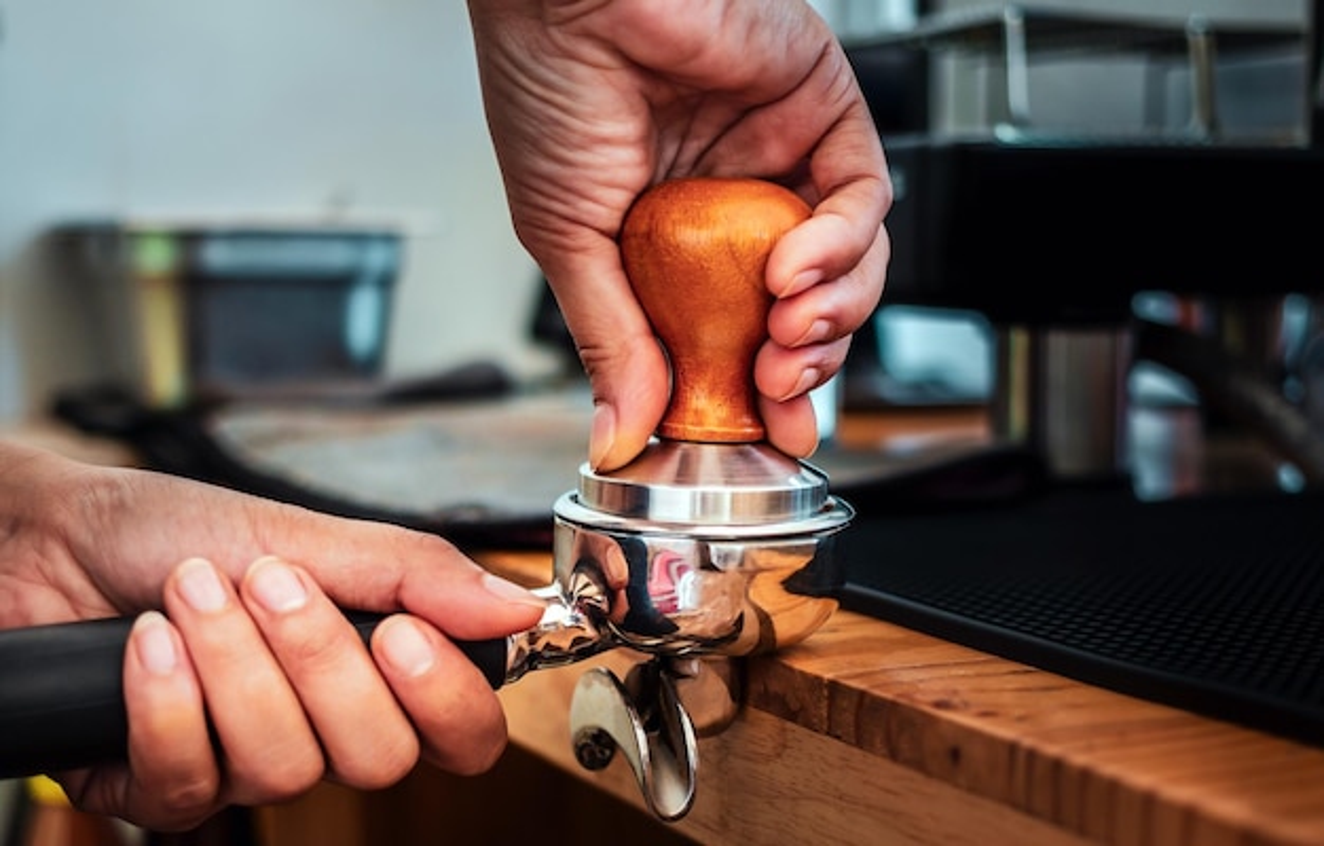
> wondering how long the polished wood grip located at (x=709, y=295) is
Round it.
Best guess, 6cm.
